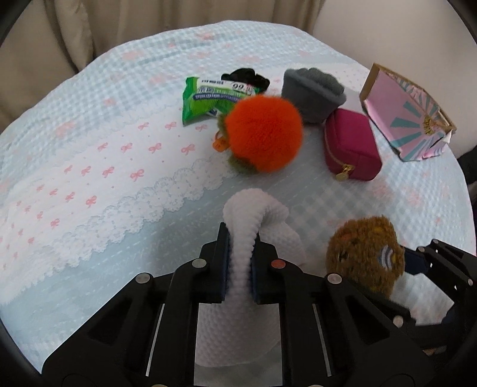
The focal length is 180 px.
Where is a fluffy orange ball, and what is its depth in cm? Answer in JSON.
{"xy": [264, 126], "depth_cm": 14.6}
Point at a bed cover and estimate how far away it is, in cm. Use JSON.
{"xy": [111, 192], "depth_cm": 15.4}
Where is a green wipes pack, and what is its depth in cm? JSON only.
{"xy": [211, 97], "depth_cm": 19.6}
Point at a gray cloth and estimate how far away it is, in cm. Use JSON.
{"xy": [315, 92], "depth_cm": 18.6}
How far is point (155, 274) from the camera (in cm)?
12.2
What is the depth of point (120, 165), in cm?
17.2
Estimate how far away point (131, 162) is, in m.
0.175
